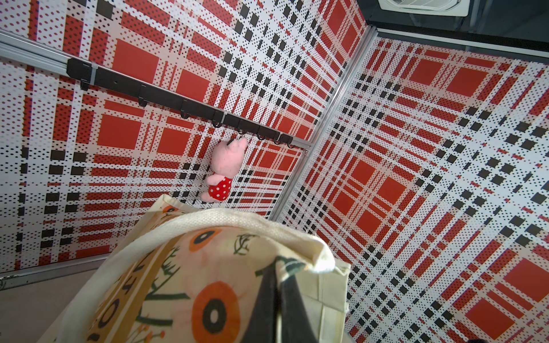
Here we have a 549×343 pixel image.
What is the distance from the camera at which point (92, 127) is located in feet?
1.285

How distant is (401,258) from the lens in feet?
2.167

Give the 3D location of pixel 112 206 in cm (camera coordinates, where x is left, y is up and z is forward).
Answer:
(43.4, -9.1, 50.8)

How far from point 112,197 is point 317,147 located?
74.9 centimetres

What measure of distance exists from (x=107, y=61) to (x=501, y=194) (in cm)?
97.1

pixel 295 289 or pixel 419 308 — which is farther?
pixel 419 308

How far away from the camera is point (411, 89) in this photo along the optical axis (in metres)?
0.680

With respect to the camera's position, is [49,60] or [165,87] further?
[165,87]

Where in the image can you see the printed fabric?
(208, 267)

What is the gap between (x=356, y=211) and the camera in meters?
0.768

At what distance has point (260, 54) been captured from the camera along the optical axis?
531 mm

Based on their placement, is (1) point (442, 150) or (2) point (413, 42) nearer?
(1) point (442, 150)

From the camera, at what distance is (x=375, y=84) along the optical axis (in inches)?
29.88

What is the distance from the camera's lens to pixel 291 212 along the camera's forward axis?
96.4 centimetres

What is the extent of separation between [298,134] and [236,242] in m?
0.742

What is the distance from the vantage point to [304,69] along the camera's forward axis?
2.164 ft

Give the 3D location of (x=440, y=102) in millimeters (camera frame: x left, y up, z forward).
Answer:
(-531, 204, 627)

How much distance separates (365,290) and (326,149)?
543 mm
